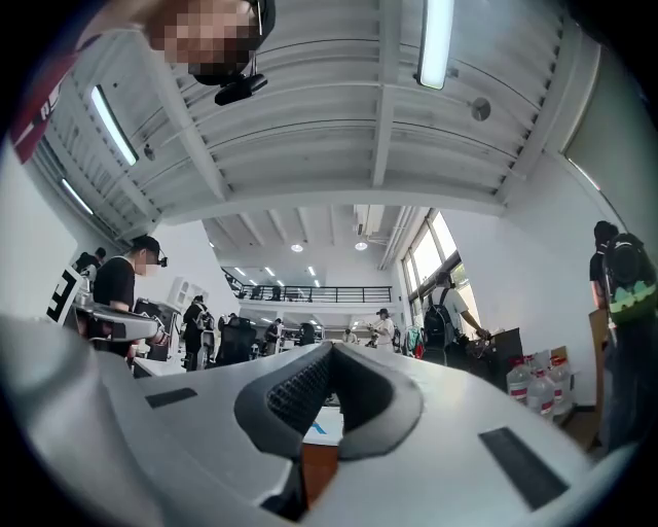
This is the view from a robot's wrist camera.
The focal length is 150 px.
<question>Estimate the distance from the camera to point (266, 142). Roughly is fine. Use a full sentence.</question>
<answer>The image puts point (266, 142) at a depth of 1.3 metres.</answer>
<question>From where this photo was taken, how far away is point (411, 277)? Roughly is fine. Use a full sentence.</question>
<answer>Looking through the camera, point (411, 277) is about 5.8 metres away.</answer>
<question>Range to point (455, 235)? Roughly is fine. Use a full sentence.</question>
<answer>From where the picture was taken, point (455, 235) is about 2.7 metres away.</answer>
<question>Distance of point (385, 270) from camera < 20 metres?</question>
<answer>Yes</answer>
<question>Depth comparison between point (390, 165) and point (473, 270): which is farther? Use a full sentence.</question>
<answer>In this photo, of point (390, 165) and point (473, 270), the more distant one is point (473, 270).</answer>
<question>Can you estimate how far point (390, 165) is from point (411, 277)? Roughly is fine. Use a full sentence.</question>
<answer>The 3D distance between point (411, 277) and point (390, 165) comes to 5.2 metres.</answer>
